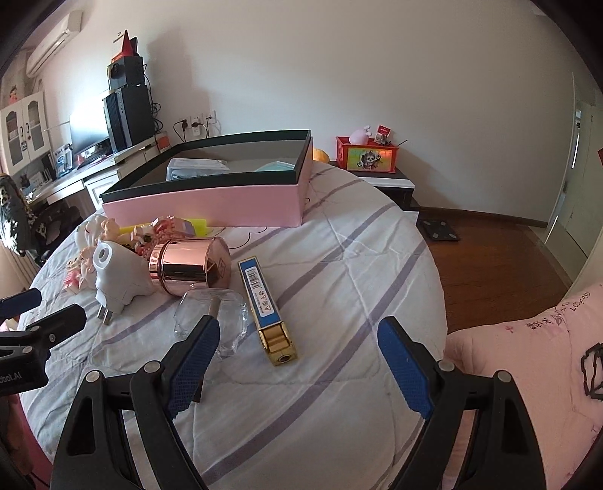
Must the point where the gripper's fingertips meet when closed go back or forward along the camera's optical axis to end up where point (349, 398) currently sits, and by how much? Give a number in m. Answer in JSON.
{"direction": "back", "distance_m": 0.023}

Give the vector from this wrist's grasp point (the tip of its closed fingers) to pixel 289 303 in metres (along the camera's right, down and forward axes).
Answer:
(-0.007, -0.005, 0.030)

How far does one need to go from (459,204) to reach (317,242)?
1910 mm

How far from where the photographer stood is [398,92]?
1.061 metres

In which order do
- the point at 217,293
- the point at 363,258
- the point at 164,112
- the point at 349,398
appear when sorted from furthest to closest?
the point at 164,112, the point at 363,258, the point at 217,293, the point at 349,398

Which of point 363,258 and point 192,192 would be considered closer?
point 363,258

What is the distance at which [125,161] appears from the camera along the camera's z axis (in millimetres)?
882

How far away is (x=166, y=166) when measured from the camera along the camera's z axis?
1.235 feet

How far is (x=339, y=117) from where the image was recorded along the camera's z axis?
1.200m

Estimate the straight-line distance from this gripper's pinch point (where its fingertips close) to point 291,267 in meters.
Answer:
0.065

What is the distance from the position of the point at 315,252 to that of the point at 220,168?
0.198m

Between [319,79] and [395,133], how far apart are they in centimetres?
58.9

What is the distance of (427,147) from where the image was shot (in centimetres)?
127.7

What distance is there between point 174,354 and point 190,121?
1558 mm

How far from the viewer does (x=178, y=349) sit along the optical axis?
0.259 feet

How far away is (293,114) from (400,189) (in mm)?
750

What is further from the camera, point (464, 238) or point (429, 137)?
point (464, 238)

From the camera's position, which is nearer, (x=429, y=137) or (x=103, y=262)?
(x=103, y=262)

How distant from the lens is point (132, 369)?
0.115 metres

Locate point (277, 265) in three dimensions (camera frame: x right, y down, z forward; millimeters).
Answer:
(-16, 6, 190)

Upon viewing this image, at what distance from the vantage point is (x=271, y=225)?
0.237 m

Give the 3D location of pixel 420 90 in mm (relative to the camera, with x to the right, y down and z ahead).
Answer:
(782, -1061, 1028)

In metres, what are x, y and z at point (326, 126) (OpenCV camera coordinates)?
(0.175, -0.796, 1.237)

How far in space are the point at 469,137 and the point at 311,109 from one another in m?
1.162

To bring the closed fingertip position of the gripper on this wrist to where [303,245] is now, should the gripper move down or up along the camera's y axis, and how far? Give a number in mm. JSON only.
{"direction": "up", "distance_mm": 48}

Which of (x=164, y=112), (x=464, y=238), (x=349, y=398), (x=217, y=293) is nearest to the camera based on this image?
(x=349, y=398)

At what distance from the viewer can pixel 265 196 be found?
21.6 cm
